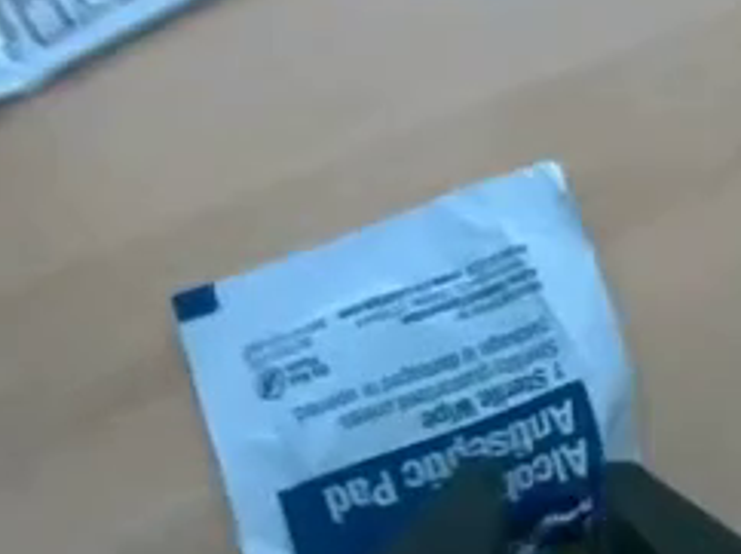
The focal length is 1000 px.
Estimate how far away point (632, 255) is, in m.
0.101
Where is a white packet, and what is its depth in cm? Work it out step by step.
Location: (408, 353)
Opposite edges: (223, 465), (623, 351)
Apparent size = √((623 - 223)² + (465 - 351)²) = 416 px
True size ≈ 3.9 cm
Depth = focal length · true size / apparent size = 1000 · 3.9 / 416 = 9.4 cm
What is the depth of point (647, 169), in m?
0.104
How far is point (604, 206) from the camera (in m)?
0.103
